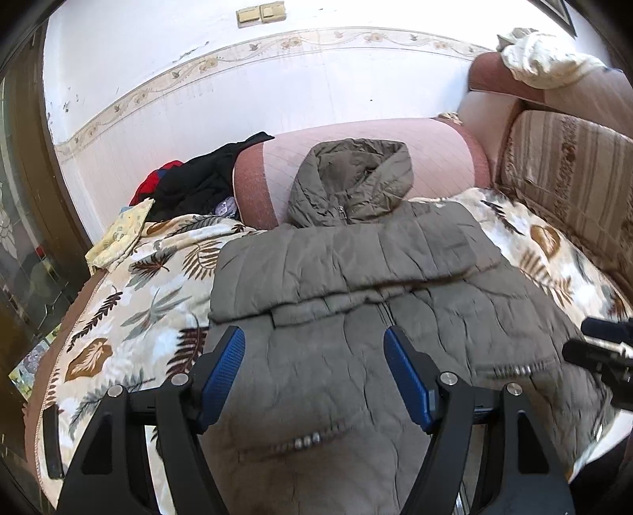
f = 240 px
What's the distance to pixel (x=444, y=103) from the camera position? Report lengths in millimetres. 726 millimetres.
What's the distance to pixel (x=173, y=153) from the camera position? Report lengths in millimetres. 743 millimetres.
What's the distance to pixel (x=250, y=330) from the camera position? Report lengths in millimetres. 305 millimetres.
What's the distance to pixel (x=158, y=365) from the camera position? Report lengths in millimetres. 278 millimetres.
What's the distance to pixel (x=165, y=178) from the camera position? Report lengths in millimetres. 682 millimetres.
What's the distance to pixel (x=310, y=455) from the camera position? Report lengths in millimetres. 177 millimetres.
